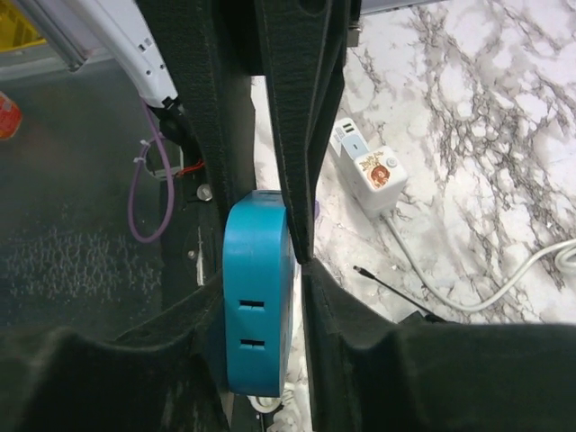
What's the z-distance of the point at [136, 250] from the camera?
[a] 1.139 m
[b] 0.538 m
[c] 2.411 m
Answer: b
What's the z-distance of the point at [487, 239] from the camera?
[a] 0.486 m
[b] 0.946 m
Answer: a
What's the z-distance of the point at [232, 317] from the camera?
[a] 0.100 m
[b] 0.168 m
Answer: a
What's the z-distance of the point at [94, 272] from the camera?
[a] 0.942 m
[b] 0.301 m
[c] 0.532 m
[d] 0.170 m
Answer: c
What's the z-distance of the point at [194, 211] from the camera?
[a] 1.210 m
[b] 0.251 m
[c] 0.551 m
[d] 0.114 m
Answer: c
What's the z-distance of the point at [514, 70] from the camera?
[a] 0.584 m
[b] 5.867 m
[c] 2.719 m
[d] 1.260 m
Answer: a
